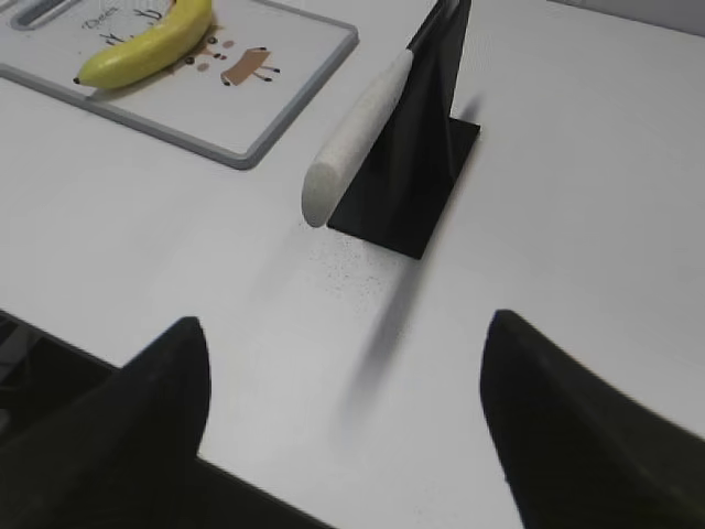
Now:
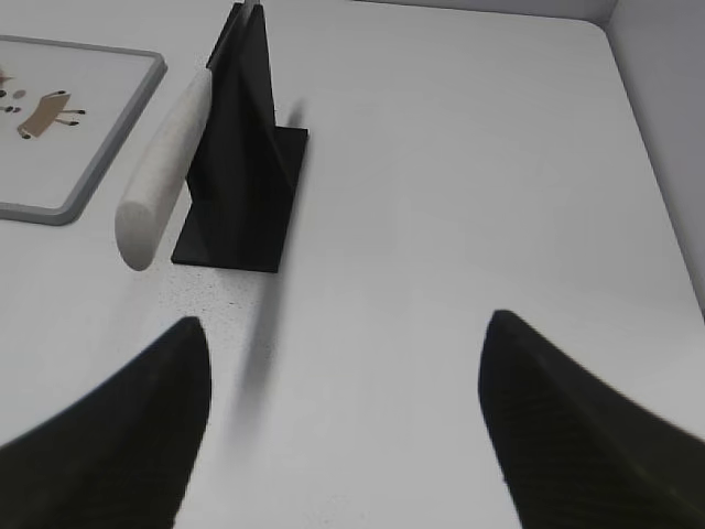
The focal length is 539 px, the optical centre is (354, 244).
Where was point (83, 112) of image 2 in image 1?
[277, 71]
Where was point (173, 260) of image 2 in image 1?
[328, 223]
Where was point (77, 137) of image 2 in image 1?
[268, 92]
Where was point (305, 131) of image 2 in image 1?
[477, 127]
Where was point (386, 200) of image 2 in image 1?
[546, 213]
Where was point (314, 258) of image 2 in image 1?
[459, 254]
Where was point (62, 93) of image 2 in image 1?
[263, 49]
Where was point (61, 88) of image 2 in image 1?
[263, 45]
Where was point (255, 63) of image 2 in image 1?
[451, 52]
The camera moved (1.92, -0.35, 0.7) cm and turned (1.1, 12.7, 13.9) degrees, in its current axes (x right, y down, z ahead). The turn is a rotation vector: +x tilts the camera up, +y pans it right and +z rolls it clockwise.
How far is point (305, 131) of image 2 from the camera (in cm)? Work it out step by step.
Same point in image 1: (477, 127)
Lens distortion: small
Corrected for the turn = (477, 127) rotated by (-1.1, -12.7, -13.9) degrees = (327, 129)
Shift in x = 327 − 305 = 22 px
Pixels from centre = 327 − 354 = -27 px
Depth = (focal length × move right − pixels from centre × move ahead) ÷ shift = (539 × 1.92 − (-27) × 0.7) ÷ 22 = (1034.88 − (-18.9)) ÷ 22 = 1053.78 ÷ 22 = 47.9 cm
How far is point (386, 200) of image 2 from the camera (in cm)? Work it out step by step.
Same point in image 1: (546, 213)
Lens distortion: small
Corrected for the turn = (546, 213) rotated by (-1.1, -12.7, -13.9) degrees = (409, 196)
Shift in x = 409 − 386 = 23 px
Pixels from centre = 409 − 354 = 55 px
Depth = (focal length × move right − pixels from centre × move ahead) ÷ shift = (539 × 1.92 − 55 × 0.7) ÷ 23 = (1034.88 − 38.5) ÷ 23 = 996.38 ÷ 23 = 43.3 cm
